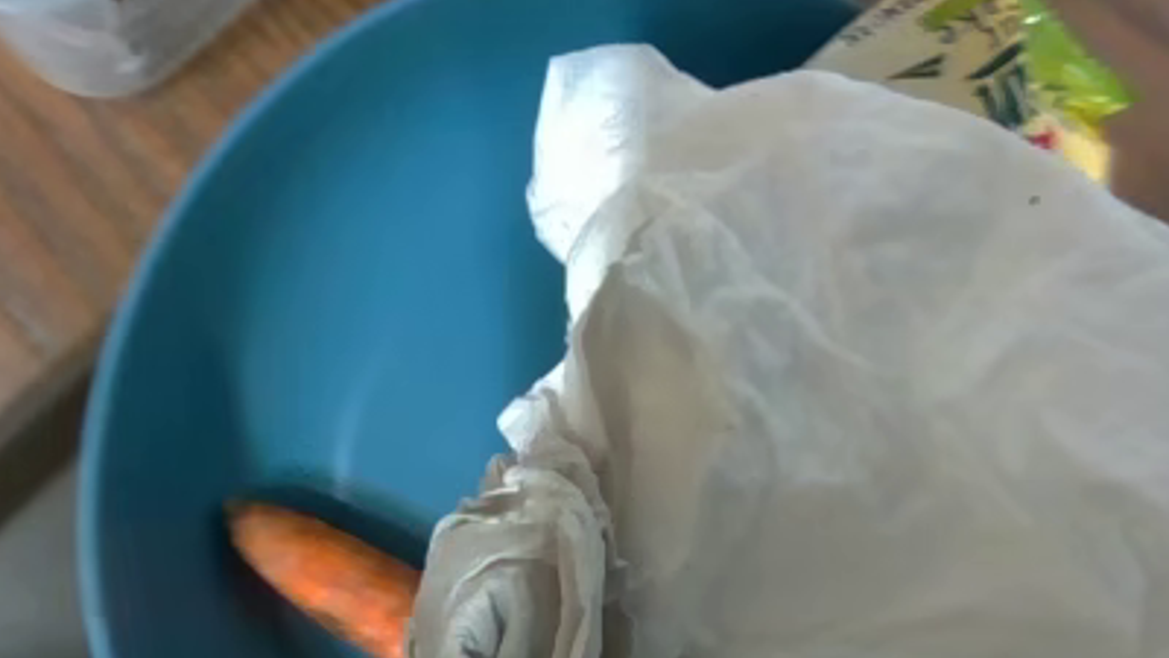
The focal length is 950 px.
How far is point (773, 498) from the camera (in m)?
0.076
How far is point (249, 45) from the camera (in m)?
0.200
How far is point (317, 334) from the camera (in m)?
0.193
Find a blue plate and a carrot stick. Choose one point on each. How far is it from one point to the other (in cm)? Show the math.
Blue plate: at (337, 326), depth ≈ 19.5 cm
Carrot stick: at (349, 586), depth ≈ 18.2 cm
Difference across the image ≈ 5.1 cm
Depth difference = 19.5 − 18.2 = 1.3 cm
Distance = √(difference across the image² + depth difference²) = √(5.1² + 1.3²) = 5.3 cm
